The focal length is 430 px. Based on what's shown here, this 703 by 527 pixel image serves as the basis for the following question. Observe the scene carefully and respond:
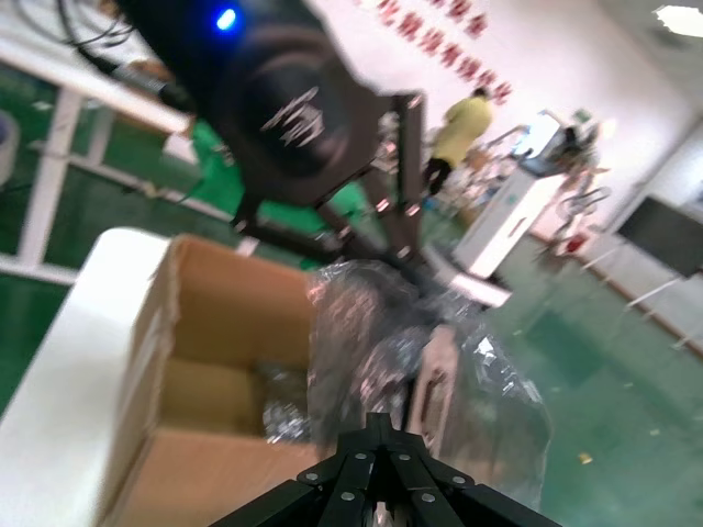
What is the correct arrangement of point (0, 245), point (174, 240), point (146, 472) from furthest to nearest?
1. point (0, 245)
2. point (174, 240)
3. point (146, 472)

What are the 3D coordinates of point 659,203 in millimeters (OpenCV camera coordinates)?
(4457, -916, 6208)

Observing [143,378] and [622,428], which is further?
[622,428]

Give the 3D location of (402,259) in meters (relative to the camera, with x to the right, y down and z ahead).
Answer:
(0.025, -0.003, 0.224)

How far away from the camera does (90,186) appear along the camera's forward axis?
213.3 cm

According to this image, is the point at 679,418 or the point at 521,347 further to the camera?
the point at 679,418

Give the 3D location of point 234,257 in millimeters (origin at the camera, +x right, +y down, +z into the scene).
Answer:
(-129, -10, 468)

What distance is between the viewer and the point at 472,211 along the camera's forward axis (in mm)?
5394

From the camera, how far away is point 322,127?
0.645 ft

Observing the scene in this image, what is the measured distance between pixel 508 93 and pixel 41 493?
629.7 centimetres

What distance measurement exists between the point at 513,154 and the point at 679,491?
4174 millimetres

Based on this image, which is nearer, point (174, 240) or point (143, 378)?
point (143, 378)

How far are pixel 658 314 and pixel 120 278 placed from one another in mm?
7221

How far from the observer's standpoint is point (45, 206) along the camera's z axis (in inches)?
51.87

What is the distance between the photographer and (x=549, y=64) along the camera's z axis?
562.1cm

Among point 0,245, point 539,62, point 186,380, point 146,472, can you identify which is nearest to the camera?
point 146,472

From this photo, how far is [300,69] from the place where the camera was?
0.185m

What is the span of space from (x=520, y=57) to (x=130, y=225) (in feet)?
17.469

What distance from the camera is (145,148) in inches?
110.48

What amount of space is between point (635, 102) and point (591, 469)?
5.911 m

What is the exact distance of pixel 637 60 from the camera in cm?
584.9

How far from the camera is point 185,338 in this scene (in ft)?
1.667

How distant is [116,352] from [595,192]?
10.146 ft
